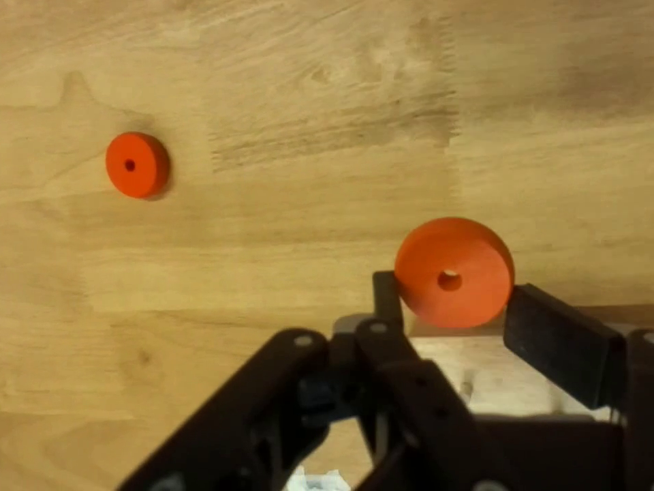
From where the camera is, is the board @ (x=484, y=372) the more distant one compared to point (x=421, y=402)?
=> Yep.
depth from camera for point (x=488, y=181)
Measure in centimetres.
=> 22.8 cm.
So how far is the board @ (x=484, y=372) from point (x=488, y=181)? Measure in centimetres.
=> 9.1 cm.
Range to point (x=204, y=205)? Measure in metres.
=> 0.291 m.
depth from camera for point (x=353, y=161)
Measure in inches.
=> 9.9 in.
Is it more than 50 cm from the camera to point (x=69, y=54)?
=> Nope.
